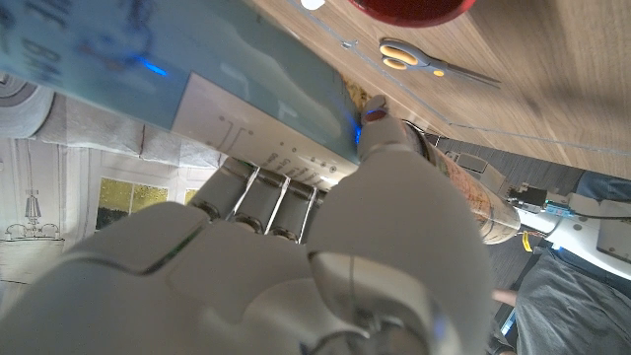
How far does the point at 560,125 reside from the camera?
1.329 feet

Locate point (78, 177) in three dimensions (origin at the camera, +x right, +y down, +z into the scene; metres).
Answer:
(-0.583, -0.015, 0.534)

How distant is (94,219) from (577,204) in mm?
966

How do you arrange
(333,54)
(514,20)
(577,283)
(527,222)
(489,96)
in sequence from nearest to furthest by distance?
(514,20)
(527,222)
(489,96)
(333,54)
(577,283)

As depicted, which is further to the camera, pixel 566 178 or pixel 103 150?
pixel 566 178

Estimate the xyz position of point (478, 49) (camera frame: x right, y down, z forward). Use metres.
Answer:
(0.217, -0.168, 0.295)

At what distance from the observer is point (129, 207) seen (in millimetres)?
567

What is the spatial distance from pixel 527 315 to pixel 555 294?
5.44 inches

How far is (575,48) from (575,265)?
1077 millimetres

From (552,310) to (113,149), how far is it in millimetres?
1596

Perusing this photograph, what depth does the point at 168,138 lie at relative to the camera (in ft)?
1.859

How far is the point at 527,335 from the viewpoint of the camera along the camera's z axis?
0.941m

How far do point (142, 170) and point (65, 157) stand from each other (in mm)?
148

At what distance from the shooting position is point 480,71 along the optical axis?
1.119 feet

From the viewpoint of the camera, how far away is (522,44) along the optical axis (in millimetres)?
255

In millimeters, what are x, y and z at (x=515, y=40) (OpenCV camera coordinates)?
(229, -154, 253)

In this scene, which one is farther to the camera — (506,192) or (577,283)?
(577,283)

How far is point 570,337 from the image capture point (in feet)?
2.720

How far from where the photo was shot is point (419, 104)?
622 mm

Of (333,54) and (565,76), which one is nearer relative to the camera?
(565,76)

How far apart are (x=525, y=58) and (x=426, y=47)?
12.3cm

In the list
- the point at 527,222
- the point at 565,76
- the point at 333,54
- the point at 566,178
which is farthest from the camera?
the point at 566,178

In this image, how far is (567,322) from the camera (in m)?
0.843
